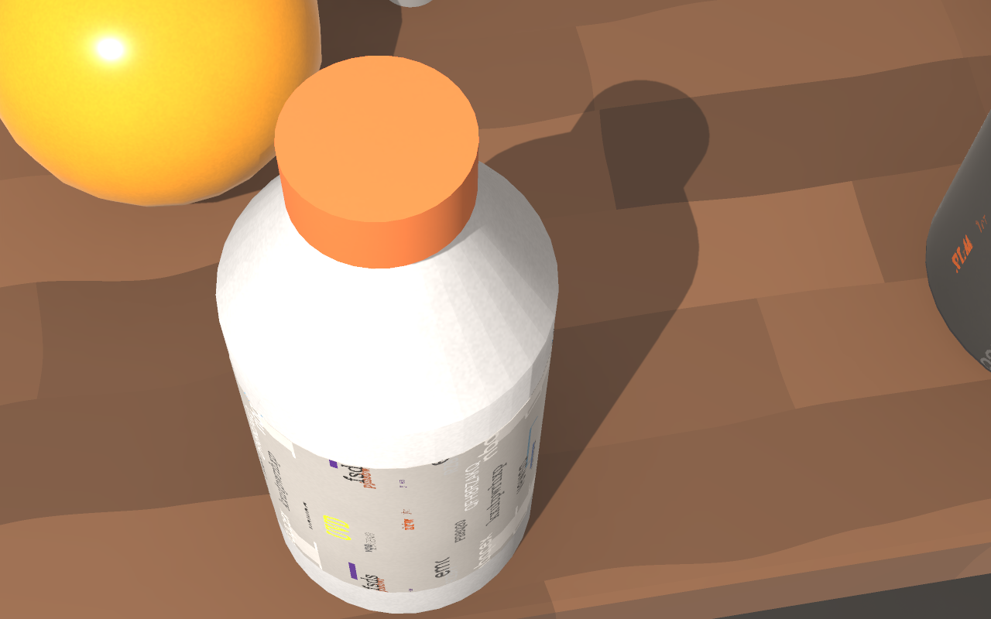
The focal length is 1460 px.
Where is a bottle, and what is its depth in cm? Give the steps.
Location: (391, 337)
Opposite edges: (236, 379), (557, 285)
Apparent size = √((557 - 236)² + (379 - 285)²) = 334 px
True size ≈ 5.7 cm
Depth = focal length · true size / apparent size = 1460 · 5.7 / 334 = 24.9 cm
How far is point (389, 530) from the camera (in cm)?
27.6
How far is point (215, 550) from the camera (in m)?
0.327
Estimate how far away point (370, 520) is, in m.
0.272
